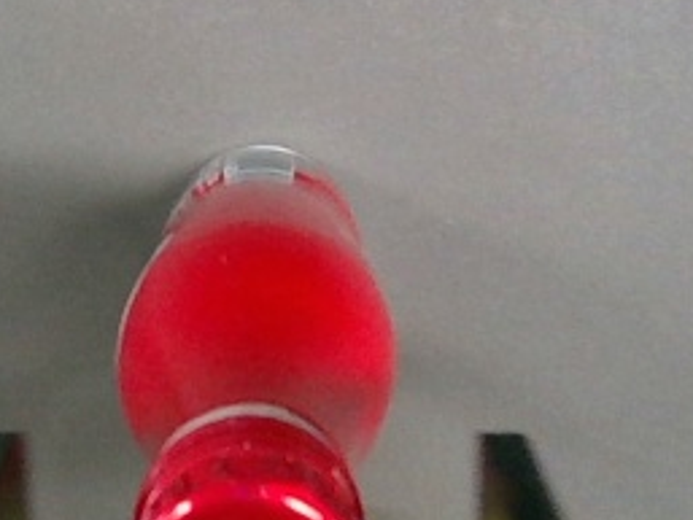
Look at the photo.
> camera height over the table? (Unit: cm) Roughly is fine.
29
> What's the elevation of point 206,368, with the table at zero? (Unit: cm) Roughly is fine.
15
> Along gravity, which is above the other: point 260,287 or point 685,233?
point 260,287
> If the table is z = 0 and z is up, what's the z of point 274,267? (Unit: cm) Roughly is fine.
13
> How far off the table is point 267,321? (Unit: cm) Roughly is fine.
14
